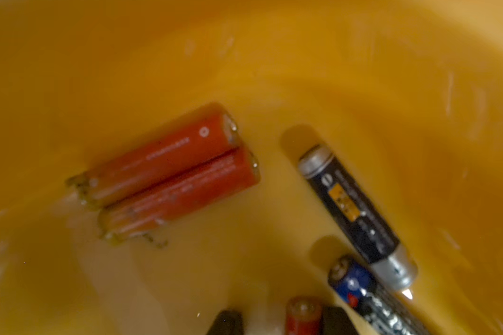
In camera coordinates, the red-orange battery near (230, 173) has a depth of 7.8 centimeters.
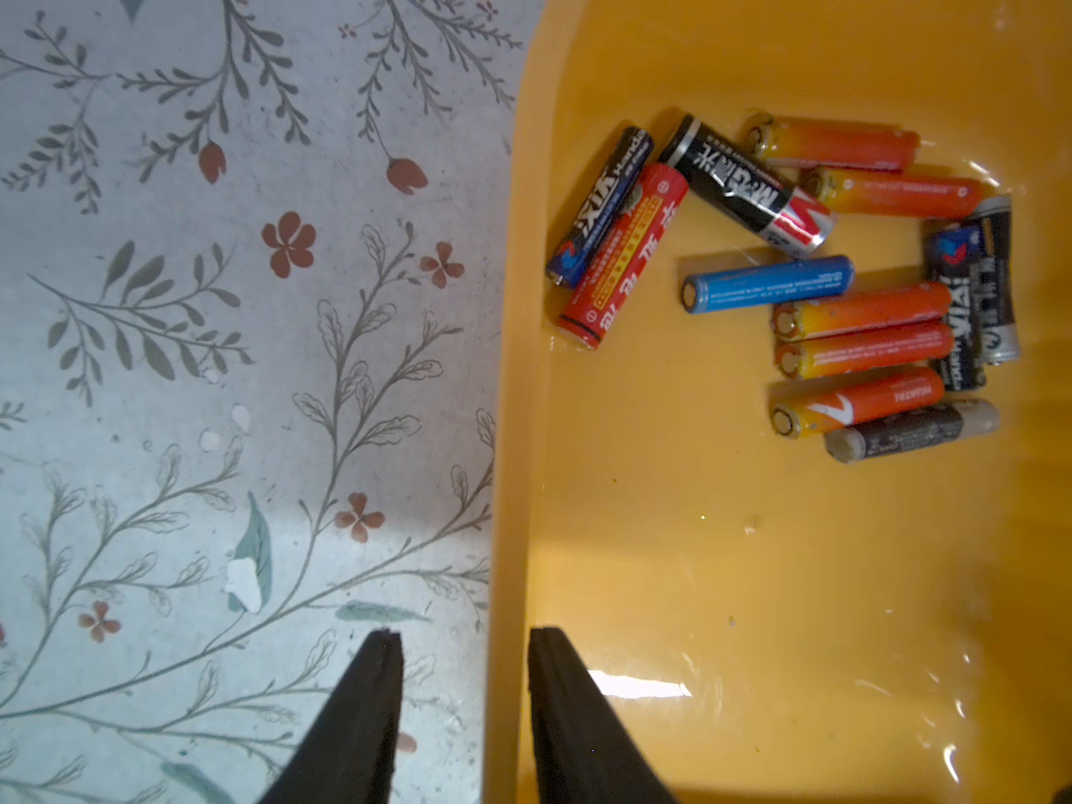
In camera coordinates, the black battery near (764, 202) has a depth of 12.3 centimeters.
